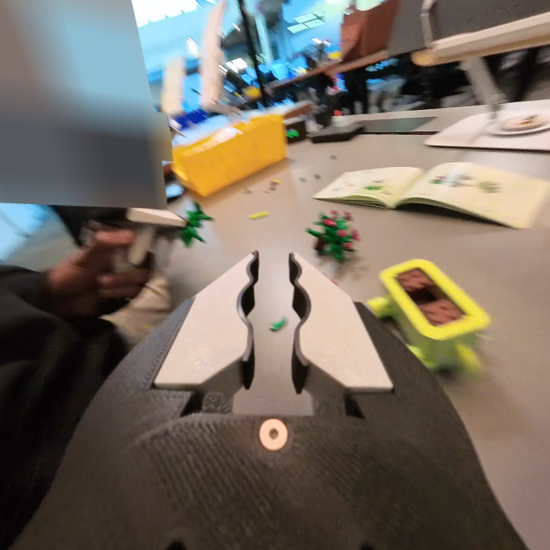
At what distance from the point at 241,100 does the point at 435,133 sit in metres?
4.32

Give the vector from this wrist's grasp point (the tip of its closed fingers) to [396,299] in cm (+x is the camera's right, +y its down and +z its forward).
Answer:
(8.5, 3.1, 0.9)

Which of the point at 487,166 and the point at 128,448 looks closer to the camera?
the point at 128,448

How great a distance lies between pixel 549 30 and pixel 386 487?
18.27 inches

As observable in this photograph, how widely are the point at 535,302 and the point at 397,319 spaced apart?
10.0 cm

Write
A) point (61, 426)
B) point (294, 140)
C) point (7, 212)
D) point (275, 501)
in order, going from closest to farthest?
point (275, 501) → point (61, 426) → point (294, 140) → point (7, 212)

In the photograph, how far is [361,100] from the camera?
2236 mm

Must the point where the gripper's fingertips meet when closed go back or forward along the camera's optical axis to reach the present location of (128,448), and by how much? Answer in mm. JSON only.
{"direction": "back", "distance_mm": 103}

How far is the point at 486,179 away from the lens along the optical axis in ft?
0.92

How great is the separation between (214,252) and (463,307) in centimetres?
31.2

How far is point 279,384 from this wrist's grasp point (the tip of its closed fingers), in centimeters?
10.4

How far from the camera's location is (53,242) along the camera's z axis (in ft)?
10.45

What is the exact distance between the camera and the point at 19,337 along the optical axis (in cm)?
18.5

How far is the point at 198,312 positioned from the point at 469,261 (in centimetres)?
24.9

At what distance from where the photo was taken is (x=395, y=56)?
44.6cm

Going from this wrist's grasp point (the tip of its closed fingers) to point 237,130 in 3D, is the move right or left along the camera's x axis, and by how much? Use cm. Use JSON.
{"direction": "left", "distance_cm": 11.3}

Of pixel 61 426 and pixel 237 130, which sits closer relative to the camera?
pixel 61 426

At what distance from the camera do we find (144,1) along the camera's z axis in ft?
14.30

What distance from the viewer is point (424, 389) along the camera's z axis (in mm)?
62

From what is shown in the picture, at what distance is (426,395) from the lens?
61mm

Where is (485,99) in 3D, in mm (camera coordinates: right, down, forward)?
(373, -311, 409)

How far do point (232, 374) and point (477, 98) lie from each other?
12.040 ft

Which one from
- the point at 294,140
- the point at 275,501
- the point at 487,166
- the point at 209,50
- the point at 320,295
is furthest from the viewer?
the point at 209,50

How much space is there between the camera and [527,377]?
0.14 metres

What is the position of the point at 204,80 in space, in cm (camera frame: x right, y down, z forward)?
(-40.5, -111.9, 132.4)

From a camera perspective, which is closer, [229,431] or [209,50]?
[229,431]

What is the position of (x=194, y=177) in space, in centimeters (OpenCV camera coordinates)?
(-19.4, -23.5, 55.5)
